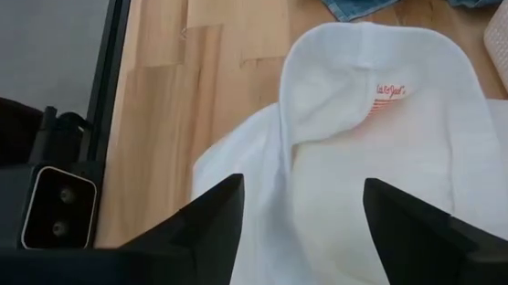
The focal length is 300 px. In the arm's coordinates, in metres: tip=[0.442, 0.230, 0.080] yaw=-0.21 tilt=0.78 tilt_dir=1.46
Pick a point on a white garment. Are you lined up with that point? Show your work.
White garment: at (368, 163)
Going straight down, the gripper lands at: (307, 214)
Error right in the image ~ 0.037 m
Error up in the image ~ 0.029 m
Image right, in the arm's axes = (cos(yaw), sin(yaw)) = (cos(-0.21), sin(-0.21)) = (0.978, -0.208)
Image up, in the arm's axes = (-sin(yaw), cos(yaw)) = (0.208, 0.978)
Move = error right * image right + error up * image up = 0.037 * (0.978, -0.208) + 0.029 * (0.208, 0.978) = (0.042, 0.021) m
Target = tip + move = (0.442, 0.230) + (0.042, 0.021) = (0.484, 0.251) m
Distance to move = sqrt(0.042**2 + 0.021**2) = 0.047 m
Lined up (within 0.02 m)? 0.047 >= 0.02, so no
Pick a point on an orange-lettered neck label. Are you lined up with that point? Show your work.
Orange-lettered neck label: at (393, 95)
Going straight down, the gripper lands at: (307, 214)
Error right in the image ~ 0.053 m
Error up in the image ~ 0.065 m
Image right, in the arm's axes = (cos(yaw), sin(yaw)) = (cos(-0.21), sin(-0.21)) = (0.978, -0.208)
Image up, in the arm's axes = (-sin(yaw), cos(yaw)) = (0.208, 0.978)
Move = error right * image right + error up * image up = 0.053 * (0.978, -0.208) + 0.065 * (0.208, 0.978) = (0.065, 0.053) m
Target = tip + move = (0.442, 0.230) + (0.065, 0.053) = (0.507, 0.283) m
Distance to move = sqrt(0.065**2 + 0.053**2) = 0.084 m
Lined up (within 0.02 m)? 0.084 >= 0.02, so no
